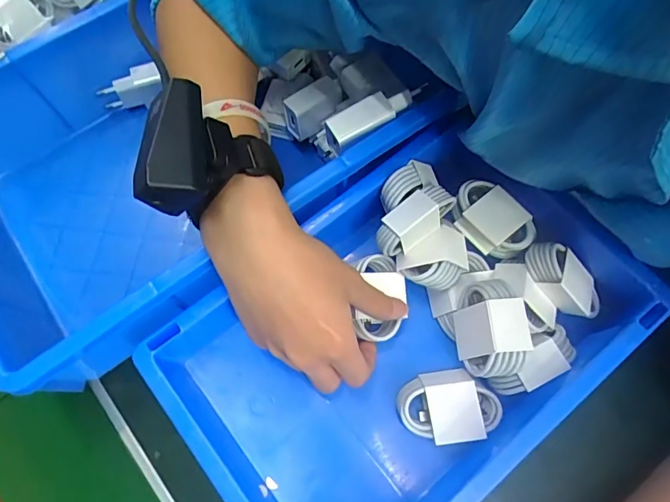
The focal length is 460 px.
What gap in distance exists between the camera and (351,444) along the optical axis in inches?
13.23

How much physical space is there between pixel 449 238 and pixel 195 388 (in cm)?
22.4

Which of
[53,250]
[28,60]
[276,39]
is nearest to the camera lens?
[276,39]

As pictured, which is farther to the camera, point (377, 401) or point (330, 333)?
point (377, 401)

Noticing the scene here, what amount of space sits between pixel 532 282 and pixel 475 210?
68 mm

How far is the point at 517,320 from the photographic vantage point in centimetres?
31.1

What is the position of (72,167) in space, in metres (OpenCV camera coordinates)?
(-0.243, -0.077, 0.430)

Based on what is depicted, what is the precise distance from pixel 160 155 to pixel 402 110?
18.3 cm

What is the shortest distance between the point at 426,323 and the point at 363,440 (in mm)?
99

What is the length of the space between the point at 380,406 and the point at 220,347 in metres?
0.130

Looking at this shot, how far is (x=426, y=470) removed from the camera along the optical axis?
1.054 ft

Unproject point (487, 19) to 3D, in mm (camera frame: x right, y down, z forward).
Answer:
(72, -110, 221)

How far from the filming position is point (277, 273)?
268 millimetres

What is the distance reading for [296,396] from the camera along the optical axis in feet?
1.150

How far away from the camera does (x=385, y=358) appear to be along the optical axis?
0.356m

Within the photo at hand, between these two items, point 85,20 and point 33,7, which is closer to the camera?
point 85,20

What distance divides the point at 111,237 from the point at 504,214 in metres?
0.323

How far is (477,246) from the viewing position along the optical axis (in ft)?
1.198

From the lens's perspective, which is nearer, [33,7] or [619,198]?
[619,198]

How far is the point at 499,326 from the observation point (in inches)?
12.24

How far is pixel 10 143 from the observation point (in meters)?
0.405

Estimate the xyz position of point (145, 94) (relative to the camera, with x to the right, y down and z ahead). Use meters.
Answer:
(-0.175, -0.145, 0.430)

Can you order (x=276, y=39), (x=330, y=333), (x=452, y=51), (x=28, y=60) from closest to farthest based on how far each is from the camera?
1. (x=452, y=51)
2. (x=330, y=333)
3. (x=276, y=39)
4. (x=28, y=60)
